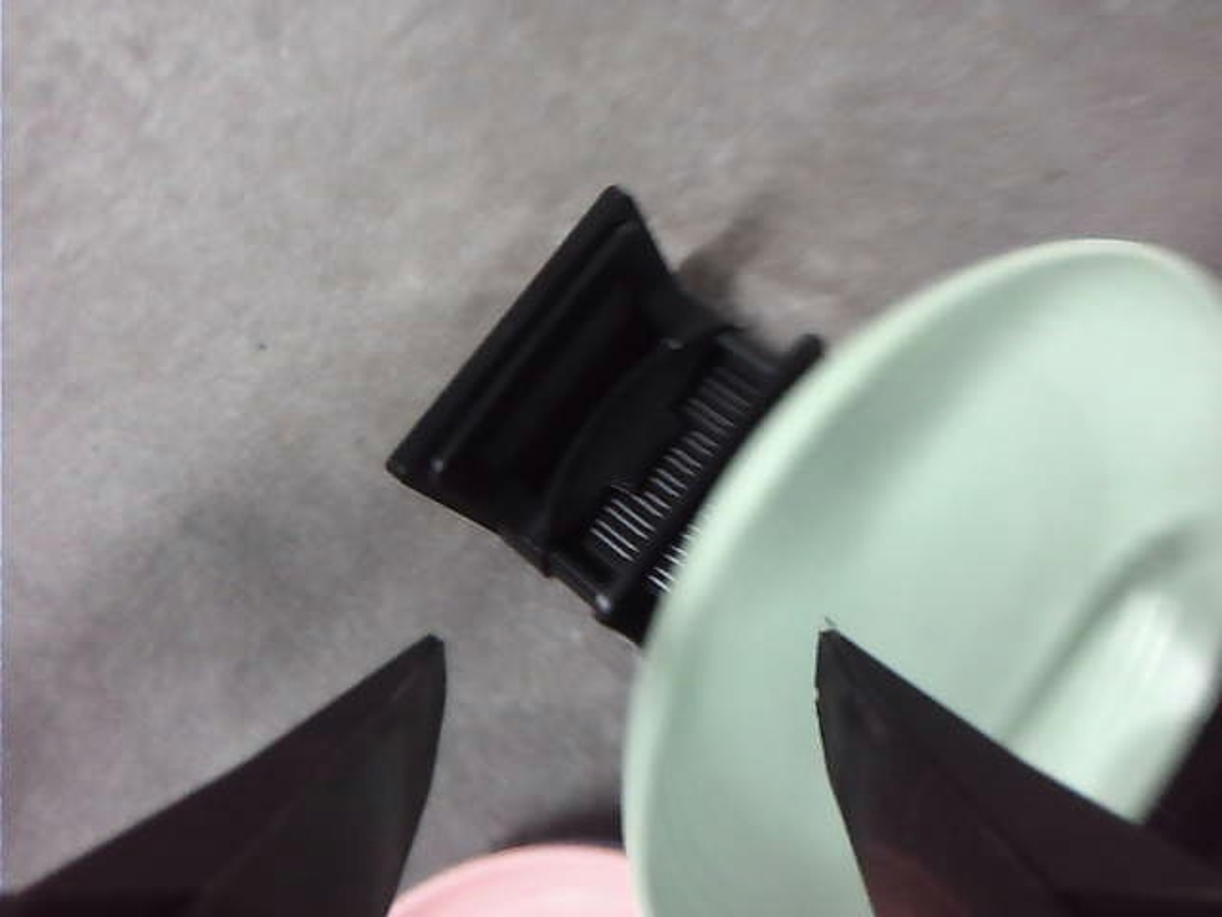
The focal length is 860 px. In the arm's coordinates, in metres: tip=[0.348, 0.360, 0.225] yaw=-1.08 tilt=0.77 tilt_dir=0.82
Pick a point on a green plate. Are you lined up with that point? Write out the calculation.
Green plate: pixel (955, 574)
Going straight down, the gripper lands at: (682, 683)
Error right in the image ≈ 0.053 m
Error up in the image ≈ 0.033 m
Image right, in the arm's axes = (cos(yaw), sin(yaw)) = (cos(-1.08), sin(-1.08)) = (0.471, -0.882)
Image up, in the arm's axes = (-sin(yaw), cos(yaw)) = (0.882, 0.471)
Move = error right × image right + error up × image up = 0.053 × (0.471, -0.882) + 0.033 × (0.882, 0.471) = (0.054, -0.031) m
New position = tip + move = (0.348, 0.360) + (0.054, -0.031) = (0.402, 0.329) m
Length of the move = √(0.054² + (-0.031)²) = 0.062 m
Lined up (within 0.02 m)? 0.062 ≥ 0.02, so no
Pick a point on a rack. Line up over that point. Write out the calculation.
Rack: pixel (554, 438)
Going straight down, the gripper lands at: (682, 683)
Error right in the image ≈ -0.070 m
Error up in the image ≈ 0.094 m
Image right, in the arm's axes = (cos(yaw), sin(yaw)) = (cos(-1.08), sin(-1.08)) = (0.471, -0.882)
Image up, in the arm's axes = (-sin(yaw), cos(yaw)) = (0.882, 0.471)
Move = error right × image right + error up × image up = -0.070 × (0.471, -0.882) + 0.094 × (0.882, 0.471) = (0.050, 0.106) m
New position = tip + move = (0.348, 0.360) + (0.050, 0.106) = (0.398, 0.466) m
Length of the move = √(0.050² + 0.106²) = 0.117 m
Lined up already (within 0.02 m)? 0.117 ≥ 0.02, so no
